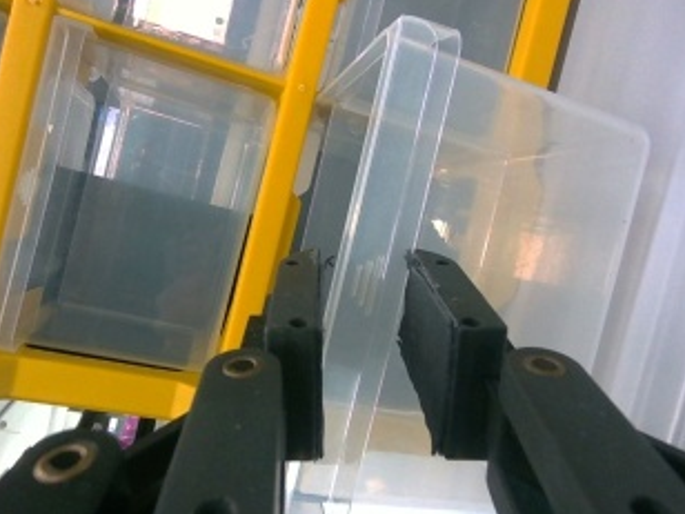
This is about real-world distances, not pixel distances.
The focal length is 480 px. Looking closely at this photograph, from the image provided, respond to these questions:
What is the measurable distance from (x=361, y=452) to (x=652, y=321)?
0.364 feet

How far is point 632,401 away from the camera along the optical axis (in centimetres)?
15.3

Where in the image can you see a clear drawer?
[474,245]

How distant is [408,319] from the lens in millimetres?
94

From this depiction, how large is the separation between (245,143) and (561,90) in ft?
0.463

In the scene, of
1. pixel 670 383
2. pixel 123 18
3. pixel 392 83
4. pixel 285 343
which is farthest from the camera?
pixel 123 18

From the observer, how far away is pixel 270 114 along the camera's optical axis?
0.620 ft

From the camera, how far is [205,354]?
19.0 cm

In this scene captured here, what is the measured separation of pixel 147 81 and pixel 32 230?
67 mm

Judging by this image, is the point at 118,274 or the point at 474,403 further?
the point at 118,274

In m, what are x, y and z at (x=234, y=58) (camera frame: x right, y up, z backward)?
(-0.042, 0.077, -0.185)

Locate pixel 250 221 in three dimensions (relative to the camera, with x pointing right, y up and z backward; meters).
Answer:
(-0.037, 0.014, -0.192)

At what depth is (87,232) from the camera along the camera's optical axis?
0.574 ft

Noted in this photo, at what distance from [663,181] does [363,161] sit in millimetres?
119

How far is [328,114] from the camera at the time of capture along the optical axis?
0.619ft

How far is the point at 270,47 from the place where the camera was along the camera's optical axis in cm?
18.8

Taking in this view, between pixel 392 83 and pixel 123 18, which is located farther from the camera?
pixel 123 18

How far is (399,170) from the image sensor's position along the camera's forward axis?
0.311ft
